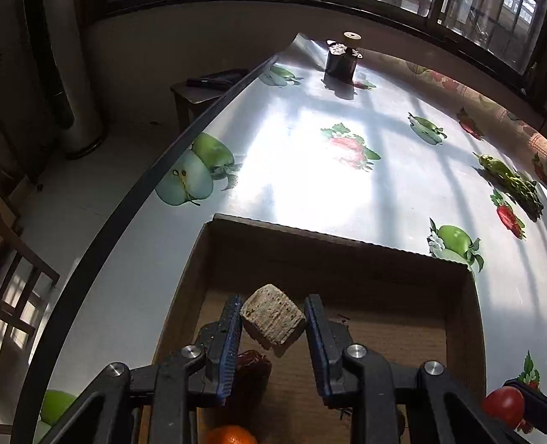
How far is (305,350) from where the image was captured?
148 millimetres

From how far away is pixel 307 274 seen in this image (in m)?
0.178

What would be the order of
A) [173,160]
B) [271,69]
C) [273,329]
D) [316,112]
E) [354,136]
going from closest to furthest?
[273,329] < [173,160] < [354,136] < [316,112] < [271,69]

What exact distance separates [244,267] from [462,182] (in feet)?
0.991

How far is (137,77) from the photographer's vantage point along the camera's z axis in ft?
3.966

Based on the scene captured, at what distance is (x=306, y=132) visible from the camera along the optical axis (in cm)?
29.4

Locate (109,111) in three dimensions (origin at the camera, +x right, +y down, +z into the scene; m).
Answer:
(-1.150, -0.796, 1.441)

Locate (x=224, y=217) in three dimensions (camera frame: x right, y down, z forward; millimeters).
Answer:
(-31, -3, 160)

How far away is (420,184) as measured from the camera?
260 mm

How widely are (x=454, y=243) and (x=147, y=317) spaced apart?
0.903 feet

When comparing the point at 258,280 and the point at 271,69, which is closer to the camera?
the point at 258,280

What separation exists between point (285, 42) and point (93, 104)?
4.145ft

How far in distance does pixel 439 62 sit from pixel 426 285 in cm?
112.8

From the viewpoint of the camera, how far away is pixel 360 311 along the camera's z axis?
166mm

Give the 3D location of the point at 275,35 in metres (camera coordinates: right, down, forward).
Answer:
(0.009, -0.829, 0.926)

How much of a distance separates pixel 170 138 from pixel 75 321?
1.542m

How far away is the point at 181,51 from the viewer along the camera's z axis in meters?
1.058

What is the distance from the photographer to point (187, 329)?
0.142 metres

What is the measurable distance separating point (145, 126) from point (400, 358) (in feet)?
6.079

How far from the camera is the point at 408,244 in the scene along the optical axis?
208mm

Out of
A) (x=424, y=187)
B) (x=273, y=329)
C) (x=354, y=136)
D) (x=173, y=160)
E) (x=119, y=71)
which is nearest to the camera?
(x=273, y=329)

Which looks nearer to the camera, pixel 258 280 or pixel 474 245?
pixel 258 280

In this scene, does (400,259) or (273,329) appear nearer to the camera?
(273,329)
